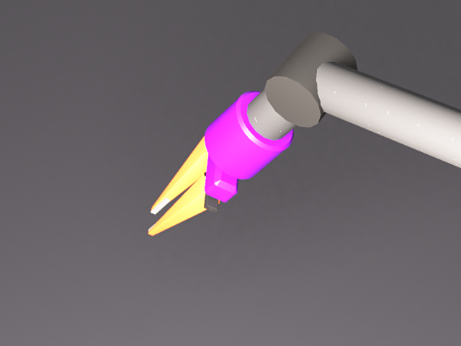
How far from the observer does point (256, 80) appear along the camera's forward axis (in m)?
2.092

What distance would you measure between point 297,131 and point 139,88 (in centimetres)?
22.0

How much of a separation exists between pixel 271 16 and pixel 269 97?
0.756 meters

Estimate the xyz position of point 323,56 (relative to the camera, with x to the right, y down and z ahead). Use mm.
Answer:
(81, -101, 1405)

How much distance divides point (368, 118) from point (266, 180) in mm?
637

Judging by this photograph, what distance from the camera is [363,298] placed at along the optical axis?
186.0 centimetres

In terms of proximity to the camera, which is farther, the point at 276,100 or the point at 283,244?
the point at 283,244

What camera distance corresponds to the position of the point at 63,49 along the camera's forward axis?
2.145 m

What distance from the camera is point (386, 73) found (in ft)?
6.857

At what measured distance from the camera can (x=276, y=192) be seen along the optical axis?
196.8 centimetres

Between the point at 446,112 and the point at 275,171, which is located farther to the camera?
the point at 275,171

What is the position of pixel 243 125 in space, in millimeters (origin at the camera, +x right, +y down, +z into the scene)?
(11, -43, 1454)

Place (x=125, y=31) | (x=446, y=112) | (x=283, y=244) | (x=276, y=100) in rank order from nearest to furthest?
(x=446, y=112), (x=276, y=100), (x=283, y=244), (x=125, y=31)

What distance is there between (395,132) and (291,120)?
12.8cm

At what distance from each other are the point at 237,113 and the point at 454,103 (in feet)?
2.148

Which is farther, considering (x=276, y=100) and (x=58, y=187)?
(x=58, y=187)

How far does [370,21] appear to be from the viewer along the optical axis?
2.153 metres

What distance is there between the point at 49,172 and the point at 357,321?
0.440 meters

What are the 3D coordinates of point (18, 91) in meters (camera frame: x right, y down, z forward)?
(-0.276, -0.107, 2.099)

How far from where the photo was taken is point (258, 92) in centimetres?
148.5

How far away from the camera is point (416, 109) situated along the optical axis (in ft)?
4.322

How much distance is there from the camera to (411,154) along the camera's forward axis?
1.998 metres

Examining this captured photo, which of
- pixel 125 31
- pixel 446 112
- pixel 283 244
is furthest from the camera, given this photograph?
pixel 125 31
